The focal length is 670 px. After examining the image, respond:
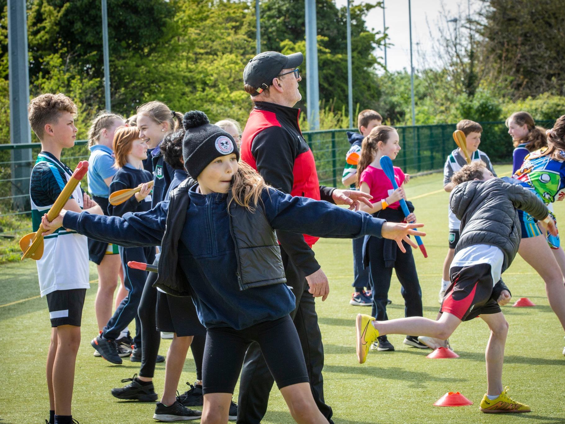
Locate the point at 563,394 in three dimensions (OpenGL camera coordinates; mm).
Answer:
(1882, -1224, -4453)

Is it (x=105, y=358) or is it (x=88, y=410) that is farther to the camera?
(x=105, y=358)

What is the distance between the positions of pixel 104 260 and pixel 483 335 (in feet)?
11.4

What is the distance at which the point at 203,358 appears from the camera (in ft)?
10.1

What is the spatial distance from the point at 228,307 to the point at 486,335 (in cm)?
380

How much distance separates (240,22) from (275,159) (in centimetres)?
4777

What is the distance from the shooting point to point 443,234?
1263 centimetres

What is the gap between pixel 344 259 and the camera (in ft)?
34.7

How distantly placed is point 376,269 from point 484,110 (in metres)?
30.3

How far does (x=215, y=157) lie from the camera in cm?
306

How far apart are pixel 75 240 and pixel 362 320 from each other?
177 cm

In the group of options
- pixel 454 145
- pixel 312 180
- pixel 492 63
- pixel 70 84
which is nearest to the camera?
pixel 312 180

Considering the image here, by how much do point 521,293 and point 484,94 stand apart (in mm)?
29138

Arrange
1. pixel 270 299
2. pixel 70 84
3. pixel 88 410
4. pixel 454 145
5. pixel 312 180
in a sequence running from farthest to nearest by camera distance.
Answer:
pixel 454 145
pixel 70 84
pixel 88 410
pixel 312 180
pixel 270 299

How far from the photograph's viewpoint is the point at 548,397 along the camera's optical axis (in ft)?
14.6

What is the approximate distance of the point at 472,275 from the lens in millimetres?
4123

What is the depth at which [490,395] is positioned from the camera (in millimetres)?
4220

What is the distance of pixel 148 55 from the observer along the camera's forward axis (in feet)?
109

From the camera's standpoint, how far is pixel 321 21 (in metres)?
50.3

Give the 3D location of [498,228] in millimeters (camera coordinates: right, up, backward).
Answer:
(1393, -104, -4289)

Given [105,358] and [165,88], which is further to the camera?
[165,88]

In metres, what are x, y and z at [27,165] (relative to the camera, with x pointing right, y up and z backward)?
(-4.48, 0.82, -11.79)

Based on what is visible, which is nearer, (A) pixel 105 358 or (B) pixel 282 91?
(B) pixel 282 91
